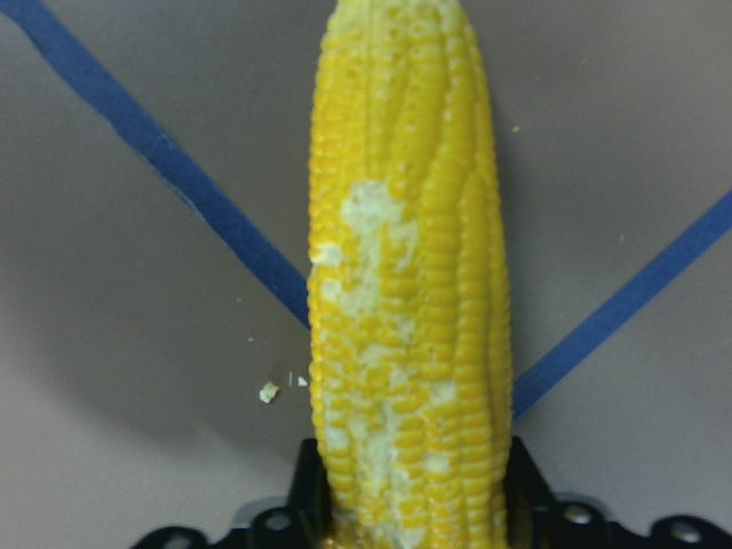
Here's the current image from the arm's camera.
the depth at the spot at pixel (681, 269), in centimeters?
Close to 16.7 cm.
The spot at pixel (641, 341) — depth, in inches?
Depth: 6.7 in.
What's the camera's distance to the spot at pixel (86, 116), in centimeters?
Estimated at 14.2 cm.
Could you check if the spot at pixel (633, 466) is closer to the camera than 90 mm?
nope
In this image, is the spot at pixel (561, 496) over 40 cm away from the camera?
nope
